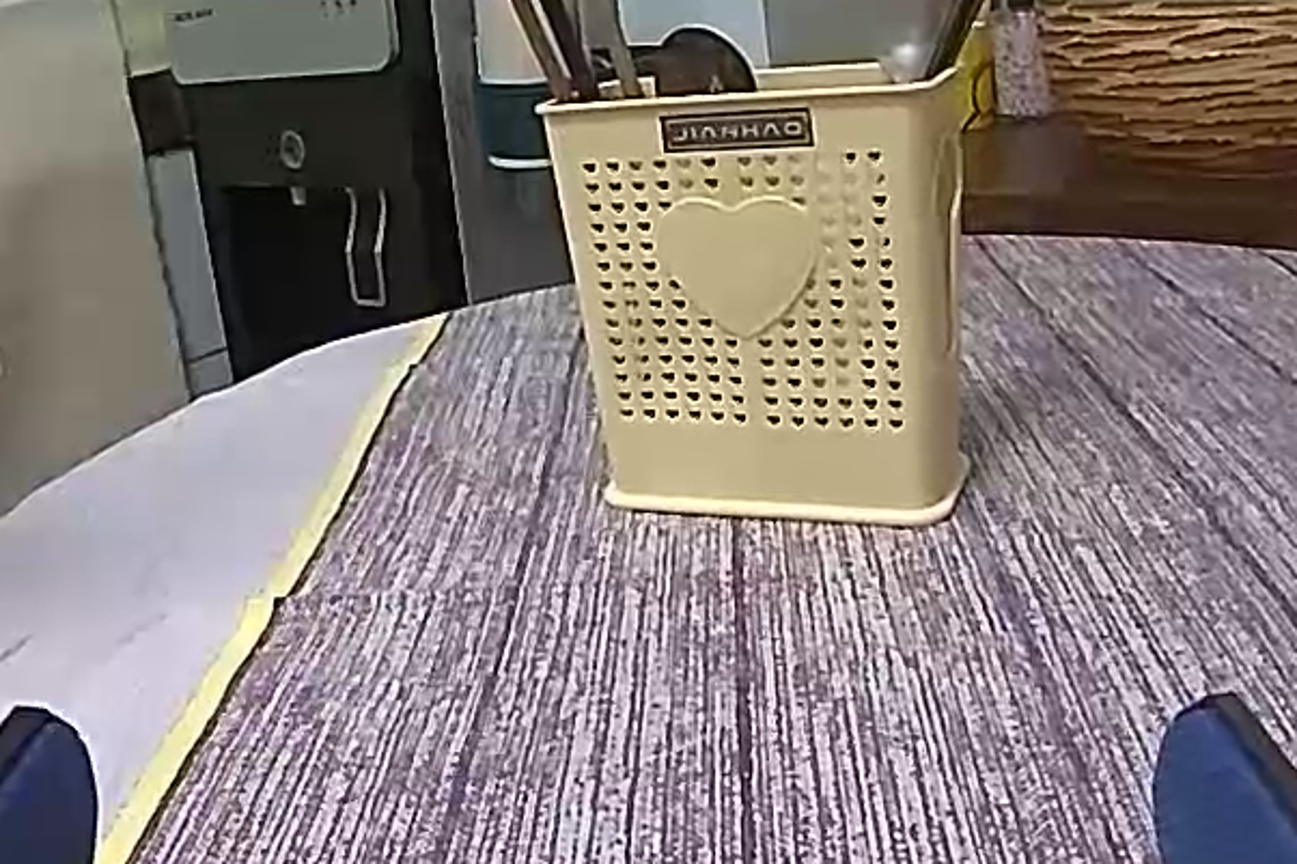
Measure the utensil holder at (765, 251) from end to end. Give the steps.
Real span ≈ 13.4 cm
Endpoints: (578, 295), (955, 295)
Span in pixels = 955 − 578 = 377 px
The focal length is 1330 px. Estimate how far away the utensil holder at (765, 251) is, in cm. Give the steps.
Depth = focal length × real span / span in pixels = 1330 × 13.4 / 377 = 47.3 cm
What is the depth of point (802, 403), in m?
0.46
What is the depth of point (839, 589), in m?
0.42
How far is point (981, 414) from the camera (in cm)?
54.6
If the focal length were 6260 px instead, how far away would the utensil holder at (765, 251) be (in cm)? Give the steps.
Depth = focal length × real span / span in pixels = 6260 × 13.4 / 377 = 222.5 cm
